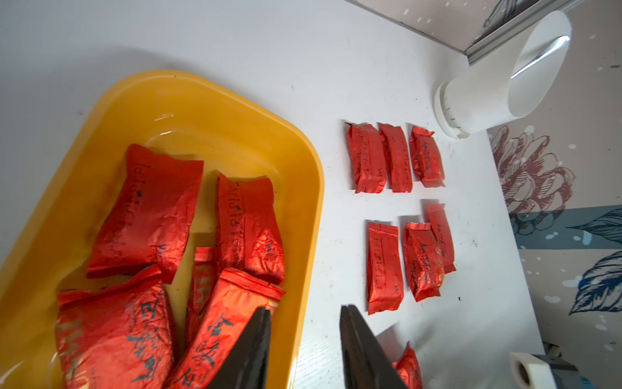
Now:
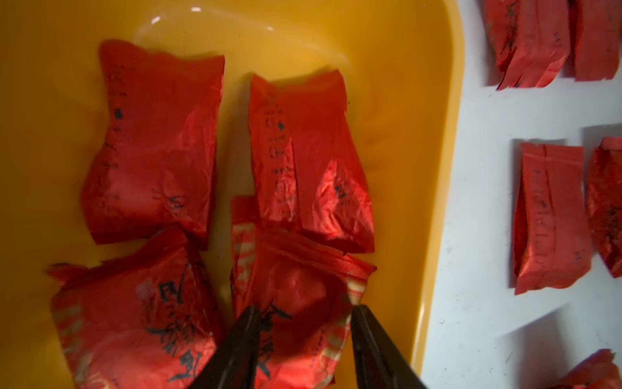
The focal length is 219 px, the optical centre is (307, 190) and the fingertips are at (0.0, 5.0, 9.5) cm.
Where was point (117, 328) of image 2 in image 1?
[106, 336]
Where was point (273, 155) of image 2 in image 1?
[233, 224]
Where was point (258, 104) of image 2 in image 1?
[223, 192]
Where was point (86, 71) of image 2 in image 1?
[116, 162]
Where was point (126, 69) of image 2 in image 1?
[145, 166]
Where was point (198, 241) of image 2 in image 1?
[169, 276]
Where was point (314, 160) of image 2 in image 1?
[255, 229]
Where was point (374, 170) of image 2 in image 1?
[287, 234]
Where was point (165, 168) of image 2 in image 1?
[160, 227]
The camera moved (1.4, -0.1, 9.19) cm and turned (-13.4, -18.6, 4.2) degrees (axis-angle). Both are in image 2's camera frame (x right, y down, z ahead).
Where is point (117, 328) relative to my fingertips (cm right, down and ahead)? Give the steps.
In image 1: (106, 336)
Lens distortion: small
With the camera's turn undone = (106, 336) rotated by (13.4, 18.6, -4.2) degrees = (229, 261)
Parallax in x = 229 - 117 = 112 px
Pixels from centre = 229 - 307 = -78 px
Depth = (focal length * move right - pixels from centre * move ahead) / parallax = (219 * 1.4 - (-78) * 9.19) / 112 = (306.6 - (-716.82)) / 112 = 1023.42 / 112 = 9.1 cm
Right of the camera: about -7.9 cm
Down from the camera: about 5.4 cm
From the fingertips = (right, down, depth) - fingertips = (-7.9, 5.4, 9.1) - (0.0, 5.0, 9.5) = (-7.9, 0.4, -0.4) cm
Between the fingers? no
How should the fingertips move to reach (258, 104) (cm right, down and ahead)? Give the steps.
In image 1: (223, 192)
Lens distortion: small, but non-square pixels can throw off triangulation
Estimated depth: about 10.7 cm
Right of the camera: about -2.4 cm
Down from the camera: about -3.9 cm
From the fingertips = (right, down, depth) - fingertips = (-2.4, -3.9, 10.7) - (0.0, 5.0, 9.5) = (-2.4, -8.9, 1.2) cm
Between the fingers? no
